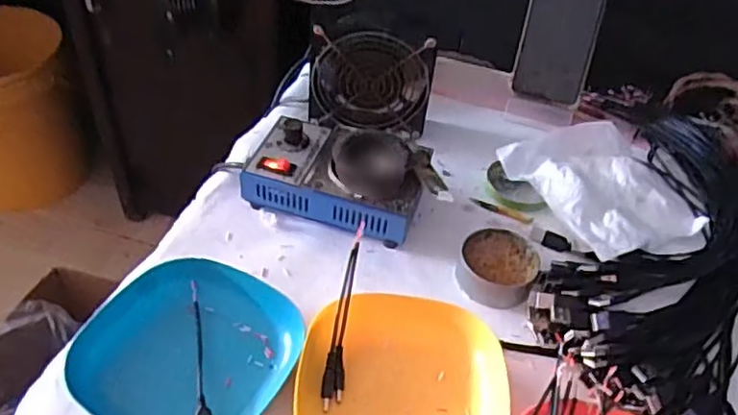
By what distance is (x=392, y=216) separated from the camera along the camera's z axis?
0.534 metres

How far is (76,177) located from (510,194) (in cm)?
96.0

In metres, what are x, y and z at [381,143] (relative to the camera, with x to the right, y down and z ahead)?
(0.011, -0.056, 0.563)

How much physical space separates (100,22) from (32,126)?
1.009 feet

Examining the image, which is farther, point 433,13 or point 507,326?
point 433,13

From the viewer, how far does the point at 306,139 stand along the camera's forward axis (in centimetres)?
58.7

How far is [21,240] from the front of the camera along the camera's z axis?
4.087 ft

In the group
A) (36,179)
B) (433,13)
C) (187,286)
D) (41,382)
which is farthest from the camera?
(36,179)

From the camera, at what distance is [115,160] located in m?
1.165

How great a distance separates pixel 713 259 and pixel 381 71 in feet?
1.130

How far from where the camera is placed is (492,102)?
27.91 inches

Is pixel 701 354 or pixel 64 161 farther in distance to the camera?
pixel 64 161

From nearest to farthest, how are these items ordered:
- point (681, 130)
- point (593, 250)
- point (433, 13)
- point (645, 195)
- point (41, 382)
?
point (41, 382), point (593, 250), point (645, 195), point (681, 130), point (433, 13)

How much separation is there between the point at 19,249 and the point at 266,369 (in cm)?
99.0

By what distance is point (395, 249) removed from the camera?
1.845 ft

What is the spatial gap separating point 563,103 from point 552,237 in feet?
0.586

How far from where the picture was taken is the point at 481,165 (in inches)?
25.30

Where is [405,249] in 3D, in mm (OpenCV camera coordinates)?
(32, 37, 564)

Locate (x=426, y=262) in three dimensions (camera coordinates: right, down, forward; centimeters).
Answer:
(4.9, 4.7, 55.3)

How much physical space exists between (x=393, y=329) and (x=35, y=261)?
1.007 m

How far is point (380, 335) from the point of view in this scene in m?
0.486

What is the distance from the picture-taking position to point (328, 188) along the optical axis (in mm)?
545

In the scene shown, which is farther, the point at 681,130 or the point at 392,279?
the point at 681,130
